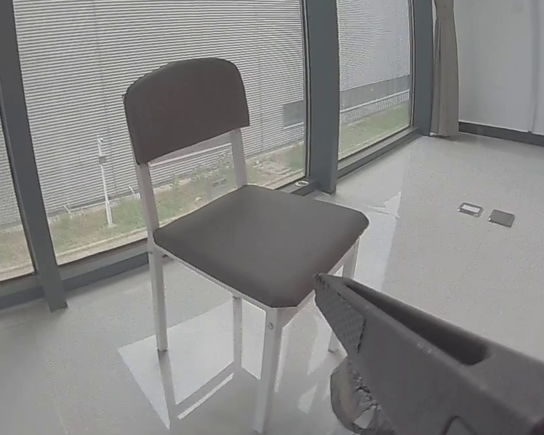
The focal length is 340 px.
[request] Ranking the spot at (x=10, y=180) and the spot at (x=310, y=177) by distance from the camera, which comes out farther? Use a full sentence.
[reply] Of the pair the spot at (x=10, y=180) and the spot at (x=310, y=177), the one farther out is the spot at (x=310, y=177).
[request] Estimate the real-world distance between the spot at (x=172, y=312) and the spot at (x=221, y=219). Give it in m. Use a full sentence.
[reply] distance from the spot at (x=172, y=312) to the spot at (x=221, y=219) is roughly 0.485 m
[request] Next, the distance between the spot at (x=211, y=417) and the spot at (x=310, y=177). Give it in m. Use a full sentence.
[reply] The distance of the spot at (x=211, y=417) from the spot at (x=310, y=177) is about 1.434 m.
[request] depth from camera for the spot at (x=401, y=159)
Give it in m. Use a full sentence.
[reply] From the lens, the spot at (x=401, y=159) is about 2.483 m away.
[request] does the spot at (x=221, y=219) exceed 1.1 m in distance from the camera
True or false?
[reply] false
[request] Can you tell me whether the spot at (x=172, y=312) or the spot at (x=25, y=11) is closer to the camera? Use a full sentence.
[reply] Of the spot at (x=172, y=312) and the spot at (x=25, y=11), the camera is closer to the spot at (x=25, y=11).
